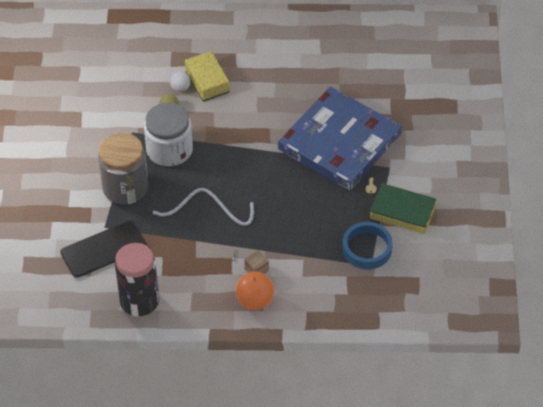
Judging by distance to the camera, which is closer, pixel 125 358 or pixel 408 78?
pixel 408 78

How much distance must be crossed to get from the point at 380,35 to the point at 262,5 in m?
0.25

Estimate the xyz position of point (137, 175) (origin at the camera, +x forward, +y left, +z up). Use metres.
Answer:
(3.532, 0.251, 0.051)

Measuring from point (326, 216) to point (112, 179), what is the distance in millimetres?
408

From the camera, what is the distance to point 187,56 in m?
3.82

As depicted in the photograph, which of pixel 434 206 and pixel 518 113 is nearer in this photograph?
pixel 434 206

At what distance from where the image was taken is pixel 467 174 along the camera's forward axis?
3.63 metres

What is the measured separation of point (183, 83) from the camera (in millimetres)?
3732

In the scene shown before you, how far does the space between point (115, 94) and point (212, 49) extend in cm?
22.3

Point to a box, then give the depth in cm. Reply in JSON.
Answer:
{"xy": [339, 137], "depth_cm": 365.1}

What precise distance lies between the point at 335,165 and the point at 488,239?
0.32m

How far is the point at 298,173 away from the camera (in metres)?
3.63

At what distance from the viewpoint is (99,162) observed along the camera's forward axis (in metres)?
3.53

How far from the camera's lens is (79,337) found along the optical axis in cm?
341.3

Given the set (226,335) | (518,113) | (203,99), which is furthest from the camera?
(518,113)

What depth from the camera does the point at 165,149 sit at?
3.60m

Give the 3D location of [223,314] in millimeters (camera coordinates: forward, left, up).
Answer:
(3440, 87, -201)

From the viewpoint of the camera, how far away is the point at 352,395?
4.26 meters

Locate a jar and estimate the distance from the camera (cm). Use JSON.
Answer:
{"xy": [168, 134], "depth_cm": 357.2}
